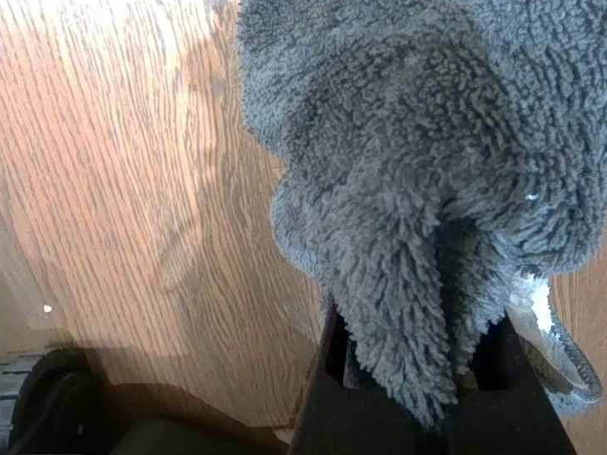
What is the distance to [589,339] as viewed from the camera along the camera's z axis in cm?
51.0

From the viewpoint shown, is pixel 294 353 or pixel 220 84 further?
pixel 294 353

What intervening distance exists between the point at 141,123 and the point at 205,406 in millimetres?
298

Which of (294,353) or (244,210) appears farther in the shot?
(294,353)

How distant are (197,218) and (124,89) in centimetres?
12.3

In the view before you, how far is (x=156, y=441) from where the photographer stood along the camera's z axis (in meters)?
0.502

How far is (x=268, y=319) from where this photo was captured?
1.727 feet

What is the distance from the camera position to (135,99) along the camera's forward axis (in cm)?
46.0

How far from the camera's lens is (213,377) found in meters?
0.559

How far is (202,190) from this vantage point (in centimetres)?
48.3

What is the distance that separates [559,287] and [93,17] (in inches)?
18.31

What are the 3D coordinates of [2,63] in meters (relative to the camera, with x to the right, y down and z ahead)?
(-0.242, -0.132, 0.460)

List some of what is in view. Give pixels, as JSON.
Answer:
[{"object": "cloth", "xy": [460, 130]}]

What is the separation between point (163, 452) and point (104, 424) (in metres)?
0.099

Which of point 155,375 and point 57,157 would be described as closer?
point 57,157

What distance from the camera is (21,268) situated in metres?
0.532

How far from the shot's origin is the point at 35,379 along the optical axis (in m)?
0.484

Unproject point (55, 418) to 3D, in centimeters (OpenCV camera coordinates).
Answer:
(-21.3, 16.5, 48.0)
